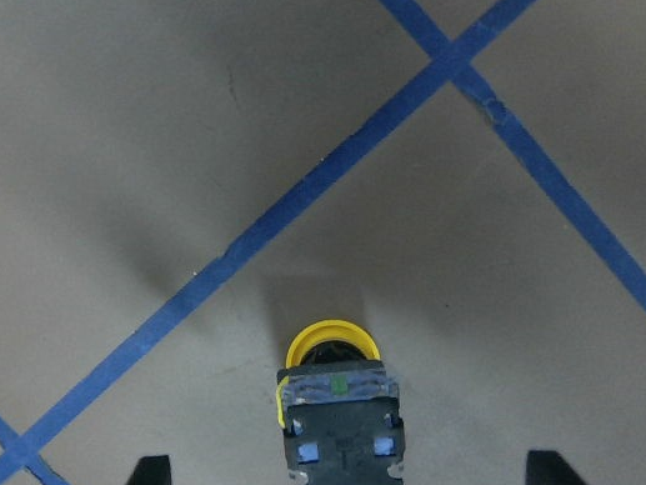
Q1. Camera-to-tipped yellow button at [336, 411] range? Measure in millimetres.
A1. 169

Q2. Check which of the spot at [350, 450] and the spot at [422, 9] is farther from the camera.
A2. spot at [422, 9]

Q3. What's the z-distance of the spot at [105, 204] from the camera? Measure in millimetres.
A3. 221

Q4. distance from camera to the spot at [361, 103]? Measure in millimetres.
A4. 221

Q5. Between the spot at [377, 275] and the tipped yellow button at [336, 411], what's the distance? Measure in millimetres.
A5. 73

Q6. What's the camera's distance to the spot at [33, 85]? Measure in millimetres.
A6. 214

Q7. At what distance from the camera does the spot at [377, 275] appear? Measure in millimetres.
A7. 230

